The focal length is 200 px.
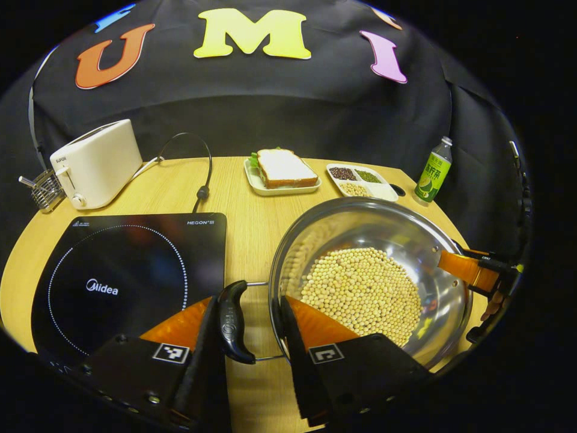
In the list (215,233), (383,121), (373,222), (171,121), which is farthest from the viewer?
(383,121)

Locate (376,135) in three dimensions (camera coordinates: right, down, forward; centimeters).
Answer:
(33.7, -33.2, 59.4)

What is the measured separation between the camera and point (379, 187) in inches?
16.35

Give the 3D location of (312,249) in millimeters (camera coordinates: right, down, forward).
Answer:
(29, 44, 227)

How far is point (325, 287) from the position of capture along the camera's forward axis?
21.1cm

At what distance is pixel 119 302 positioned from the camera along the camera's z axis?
114 millimetres

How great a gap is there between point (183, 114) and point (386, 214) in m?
0.583

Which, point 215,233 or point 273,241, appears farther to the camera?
point 273,241

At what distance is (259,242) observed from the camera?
26.7cm

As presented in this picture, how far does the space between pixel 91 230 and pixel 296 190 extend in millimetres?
368

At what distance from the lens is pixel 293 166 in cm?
39.0

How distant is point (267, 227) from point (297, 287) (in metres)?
0.127

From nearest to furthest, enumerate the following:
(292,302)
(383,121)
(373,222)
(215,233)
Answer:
(292,302) < (215,233) < (373,222) < (383,121)

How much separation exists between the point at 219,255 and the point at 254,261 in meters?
0.057

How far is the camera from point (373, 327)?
17.1 cm

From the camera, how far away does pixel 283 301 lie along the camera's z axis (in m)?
0.133

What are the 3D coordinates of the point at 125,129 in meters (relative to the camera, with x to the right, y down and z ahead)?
(-0.368, -0.243, 0.284)

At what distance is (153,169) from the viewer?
401mm

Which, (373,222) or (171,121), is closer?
(373,222)

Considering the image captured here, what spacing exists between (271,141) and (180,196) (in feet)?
1.209

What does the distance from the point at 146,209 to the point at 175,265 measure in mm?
194

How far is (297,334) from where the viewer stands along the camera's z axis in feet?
0.293
